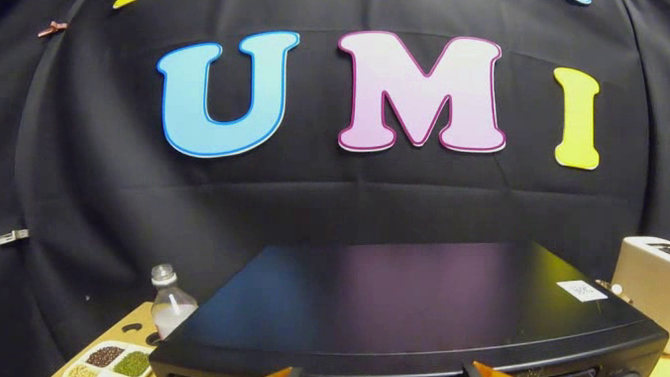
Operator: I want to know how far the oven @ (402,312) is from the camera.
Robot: About 18 cm.
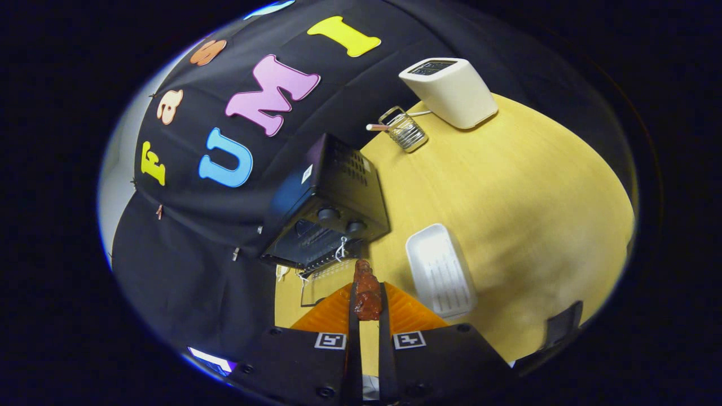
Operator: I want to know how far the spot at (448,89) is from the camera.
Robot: About 24 cm.
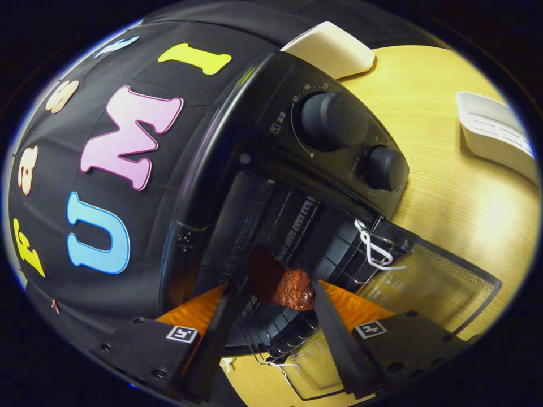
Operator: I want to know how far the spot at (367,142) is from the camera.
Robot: About 10 cm.
